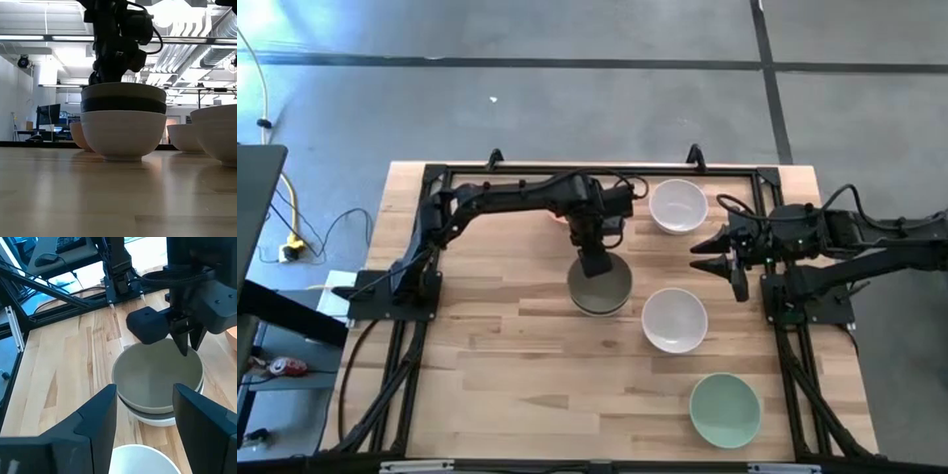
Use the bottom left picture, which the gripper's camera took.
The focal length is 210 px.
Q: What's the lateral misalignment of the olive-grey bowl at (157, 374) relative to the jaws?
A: 0.043 metres right
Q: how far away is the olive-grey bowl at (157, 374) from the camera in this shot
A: about 0.381 metres
